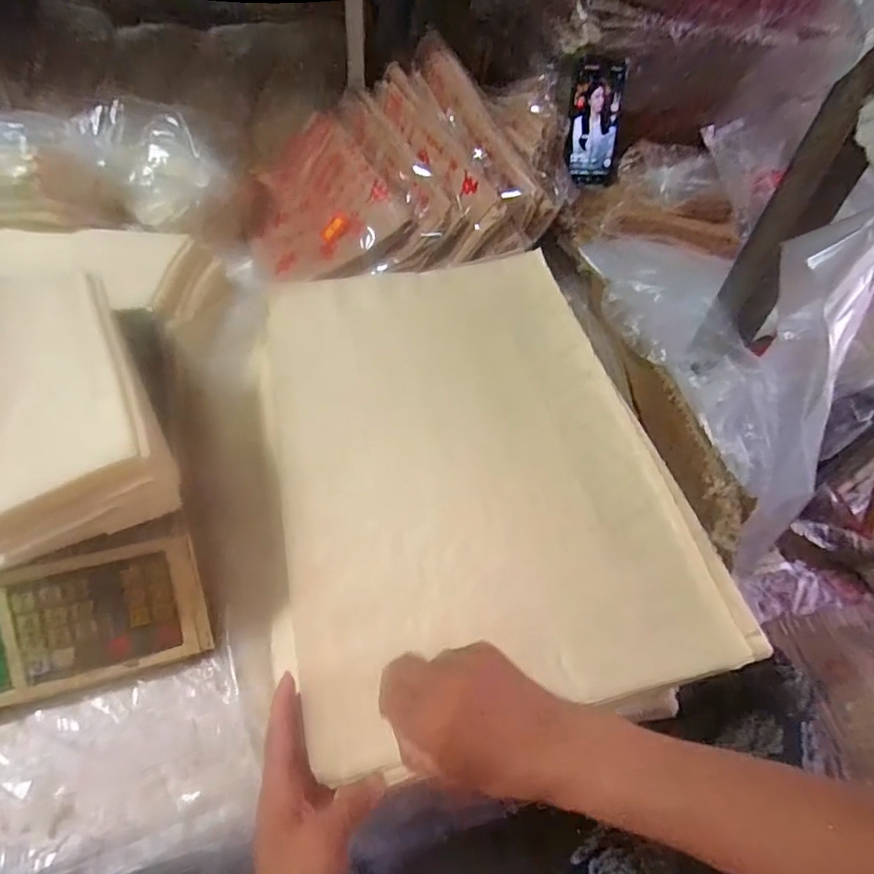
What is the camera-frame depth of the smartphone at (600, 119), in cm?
78.1
